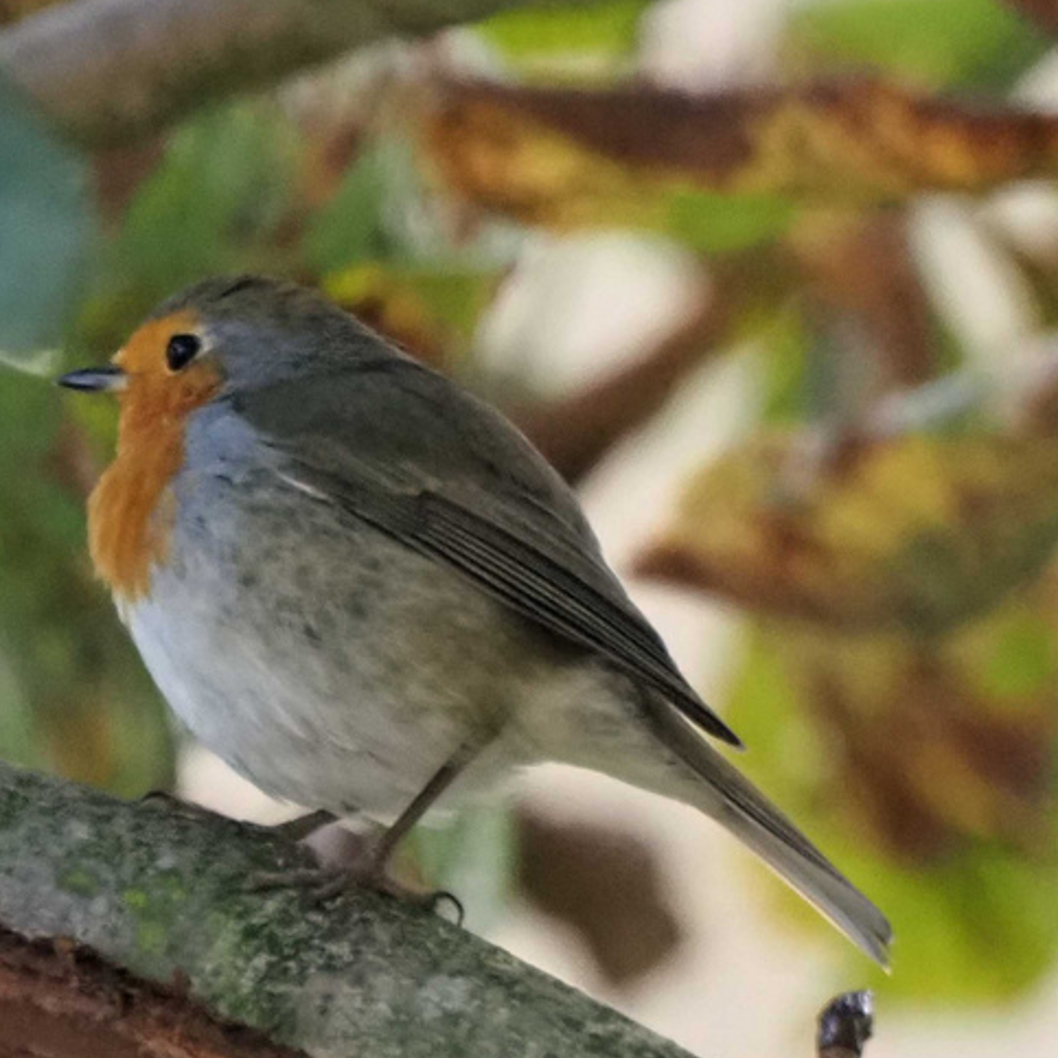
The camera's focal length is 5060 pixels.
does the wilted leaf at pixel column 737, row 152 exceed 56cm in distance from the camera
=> Yes.
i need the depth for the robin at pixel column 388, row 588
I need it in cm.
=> 77.9
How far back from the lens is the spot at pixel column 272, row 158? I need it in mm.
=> 753
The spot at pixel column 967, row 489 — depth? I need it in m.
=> 0.741
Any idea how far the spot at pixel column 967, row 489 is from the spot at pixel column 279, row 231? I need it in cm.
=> 11.1
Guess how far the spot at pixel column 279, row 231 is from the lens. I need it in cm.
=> 75.7
